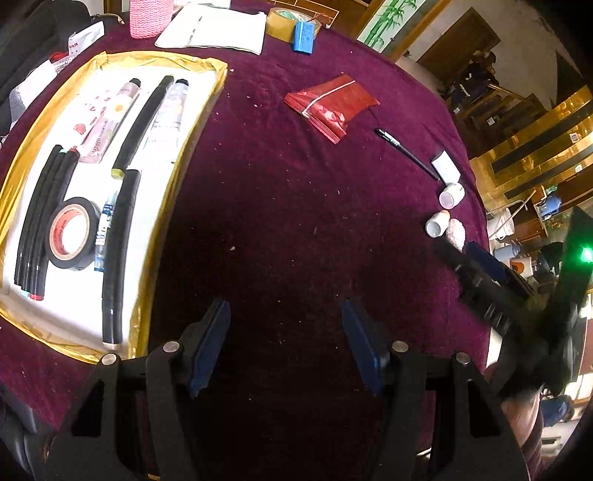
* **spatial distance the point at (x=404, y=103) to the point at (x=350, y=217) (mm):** 359
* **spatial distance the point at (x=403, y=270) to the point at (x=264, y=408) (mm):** 204
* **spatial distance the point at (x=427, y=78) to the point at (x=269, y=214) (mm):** 4516
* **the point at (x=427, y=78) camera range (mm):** 2627
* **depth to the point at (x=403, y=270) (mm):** 237
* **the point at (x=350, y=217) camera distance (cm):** 23
